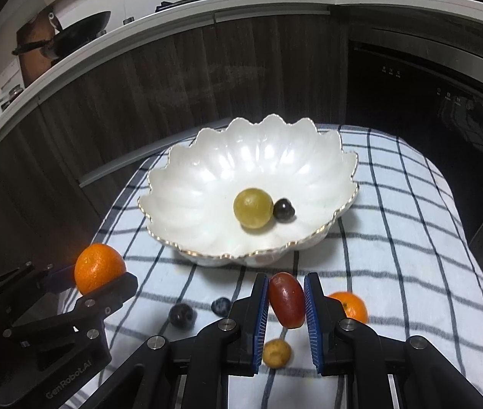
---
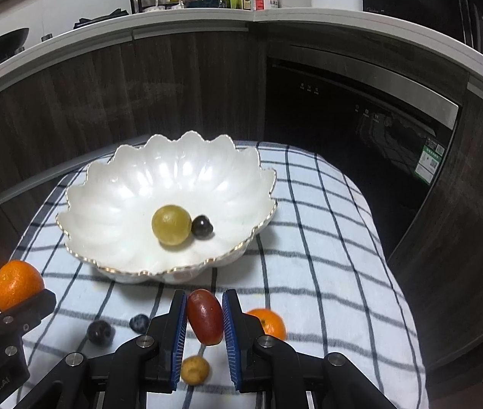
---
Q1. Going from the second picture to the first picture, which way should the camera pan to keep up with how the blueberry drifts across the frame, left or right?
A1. Right.

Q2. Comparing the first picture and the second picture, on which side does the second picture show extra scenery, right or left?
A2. Right.

